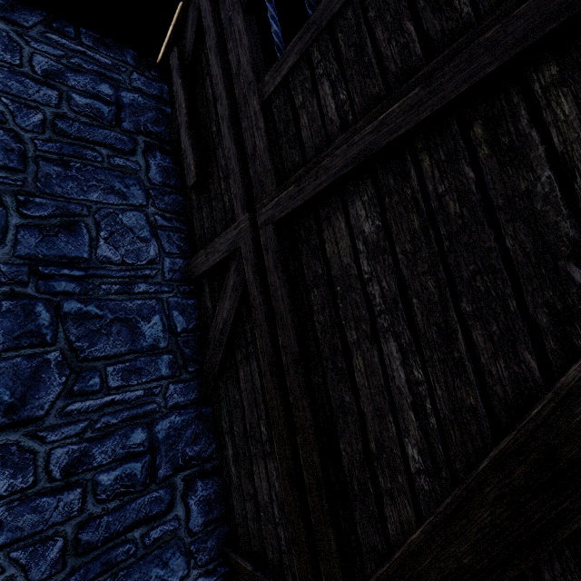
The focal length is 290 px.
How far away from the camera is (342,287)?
1789mm

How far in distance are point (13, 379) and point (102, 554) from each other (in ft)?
4.99

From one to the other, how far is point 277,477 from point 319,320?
1.37 metres

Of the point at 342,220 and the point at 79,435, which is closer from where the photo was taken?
the point at 342,220

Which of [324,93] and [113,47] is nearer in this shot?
[324,93]

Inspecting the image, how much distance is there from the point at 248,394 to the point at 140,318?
133 cm

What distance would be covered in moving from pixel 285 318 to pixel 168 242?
1.96 m

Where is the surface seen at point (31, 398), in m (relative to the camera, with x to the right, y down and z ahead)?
(-1.99, 0.83, 2.23)

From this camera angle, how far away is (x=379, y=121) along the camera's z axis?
148cm

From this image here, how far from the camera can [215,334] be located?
9.38 feet

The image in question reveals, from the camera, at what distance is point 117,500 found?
241 cm

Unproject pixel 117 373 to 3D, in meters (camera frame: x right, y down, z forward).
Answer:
(-1.57, 0.76, 2.64)

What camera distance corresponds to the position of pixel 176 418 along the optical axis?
2.87 m

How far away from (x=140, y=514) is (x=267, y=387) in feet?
5.37

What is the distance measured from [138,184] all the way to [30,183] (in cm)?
92

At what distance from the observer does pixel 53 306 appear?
2.46 meters

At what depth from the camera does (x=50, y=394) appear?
231 centimetres

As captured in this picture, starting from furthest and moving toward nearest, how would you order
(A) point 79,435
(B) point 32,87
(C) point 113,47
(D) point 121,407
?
(C) point 113,47 → (B) point 32,87 → (D) point 121,407 → (A) point 79,435

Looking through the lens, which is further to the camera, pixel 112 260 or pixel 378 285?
pixel 112 260

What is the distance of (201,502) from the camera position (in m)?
2.82

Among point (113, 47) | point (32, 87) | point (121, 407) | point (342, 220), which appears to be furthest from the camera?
point (113, 47)

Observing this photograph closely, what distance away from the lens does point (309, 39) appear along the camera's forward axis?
73.5 inches

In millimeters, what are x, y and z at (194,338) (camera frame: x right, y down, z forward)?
(-1053, 524, 3193)
